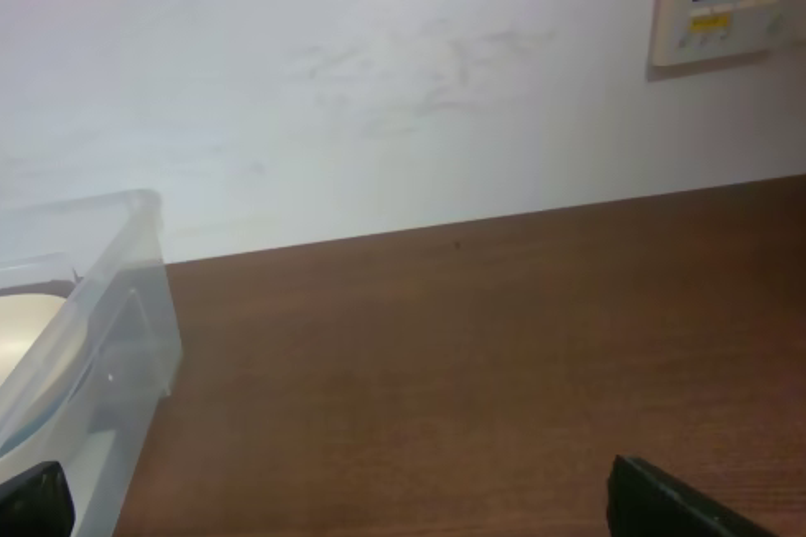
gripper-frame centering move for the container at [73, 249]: left by 20.6 cm, then down by 7.4 cm
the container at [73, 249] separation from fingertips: 39.8 cm
